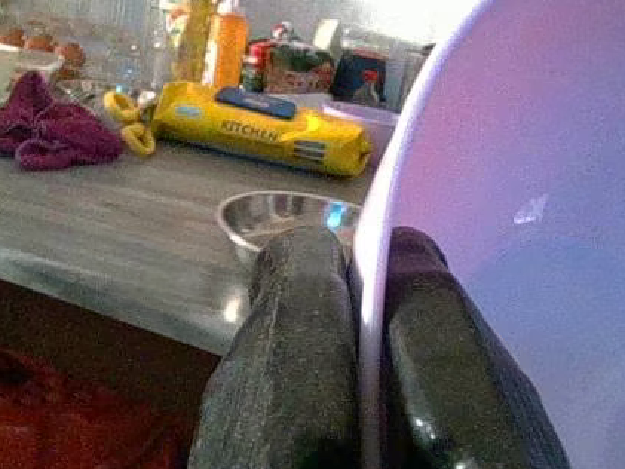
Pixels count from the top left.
- nearest to cam (the point at 508,379|the bowl located at 579,242): the point at 508,379
- larger camera distance the point at 520,419 or the point at 164,120: the point at 164,120
- the point at 72,457 z distance from camera: 57.9 cm
- the point at 444,2 distance from lens: 87.6 cm
